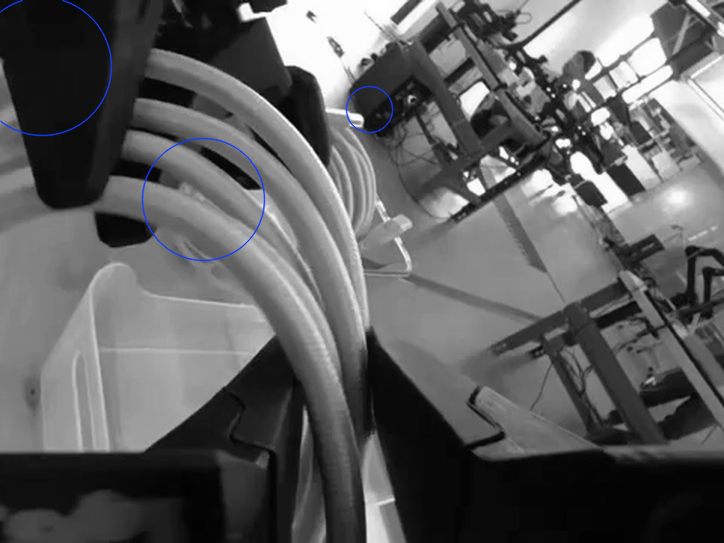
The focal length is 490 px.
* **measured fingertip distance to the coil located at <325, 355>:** 1.0 inches
